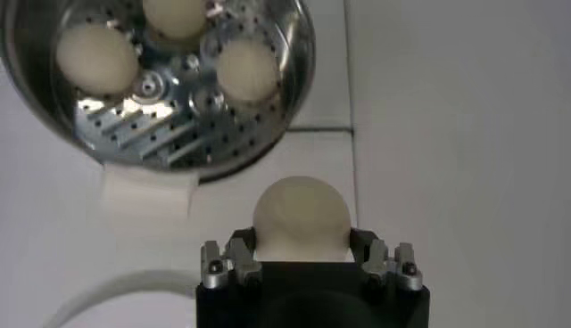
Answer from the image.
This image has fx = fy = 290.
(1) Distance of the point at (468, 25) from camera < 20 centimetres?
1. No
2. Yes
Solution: 1
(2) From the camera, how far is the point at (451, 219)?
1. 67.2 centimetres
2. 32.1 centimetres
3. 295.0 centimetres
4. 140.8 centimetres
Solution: 2
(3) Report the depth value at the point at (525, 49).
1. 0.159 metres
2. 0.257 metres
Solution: 2
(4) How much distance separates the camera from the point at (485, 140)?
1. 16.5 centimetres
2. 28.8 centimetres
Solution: 2
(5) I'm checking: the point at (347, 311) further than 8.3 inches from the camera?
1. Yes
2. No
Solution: 2
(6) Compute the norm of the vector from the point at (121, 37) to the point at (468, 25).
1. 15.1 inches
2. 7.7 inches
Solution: 1
